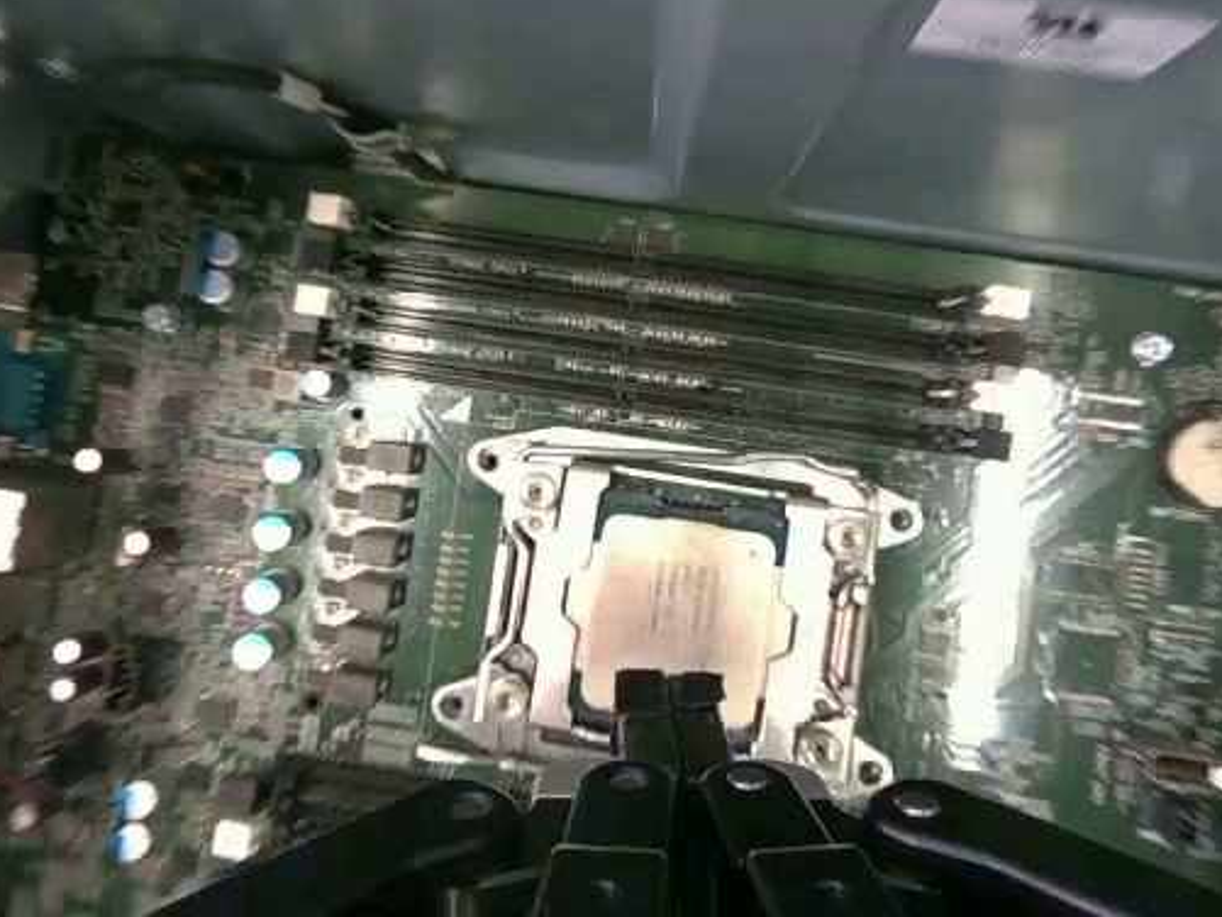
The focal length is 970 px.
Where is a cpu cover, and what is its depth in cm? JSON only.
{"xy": [835, 588], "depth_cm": 21.2}
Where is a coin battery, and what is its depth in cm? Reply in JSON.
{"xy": [1213, 454], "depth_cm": 21.2}
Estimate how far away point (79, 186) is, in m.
0.230
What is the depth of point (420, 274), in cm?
22.3
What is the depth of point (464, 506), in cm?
22.1
